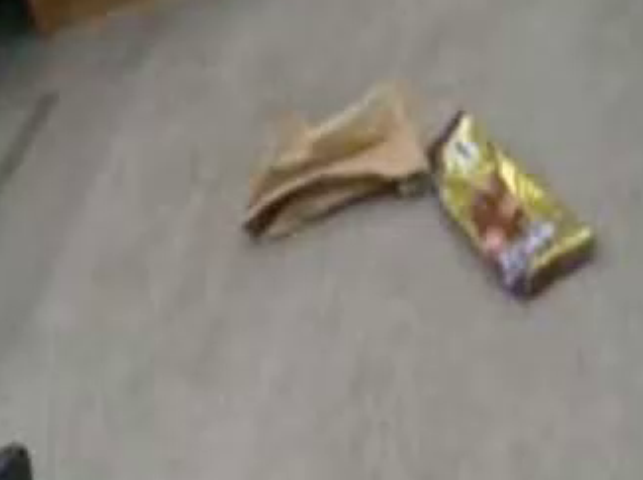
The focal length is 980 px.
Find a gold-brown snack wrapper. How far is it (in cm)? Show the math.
Pixel: (519, 226)
Edges: (470, 238), (532, 176)
Size in the image = √((532 − 470)² + (238 − 176)²) = 88 px
Actual size ≈ 7.0 cm
Distance from the camera = focal length × actual size ÷ size in the image = 980 × 7.0 ÷ 88 = 78.0 cm
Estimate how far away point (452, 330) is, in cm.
77.5
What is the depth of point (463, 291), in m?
0.802
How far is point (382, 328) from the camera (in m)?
0.809
